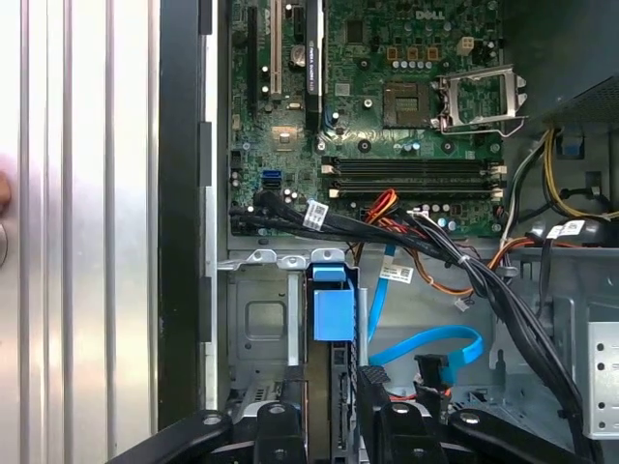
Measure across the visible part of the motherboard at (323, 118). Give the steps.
Real size ≈ 22.5 cm
Opposite edges: (230, 118), (491, 118)
Size in the image = 491 - 230 = 261 px
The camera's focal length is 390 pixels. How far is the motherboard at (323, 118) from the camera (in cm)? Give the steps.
Depth = focal length · real size / size in the image = 390 · 22.5 / 261 = 33.6 cm
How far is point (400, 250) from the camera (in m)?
0.320
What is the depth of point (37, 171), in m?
0.354
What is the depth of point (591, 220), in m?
0.327
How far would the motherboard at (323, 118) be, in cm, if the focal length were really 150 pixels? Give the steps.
Depth = focal length · real size / size in the image = 150 · 22.5 / 261 = 12.9 cm
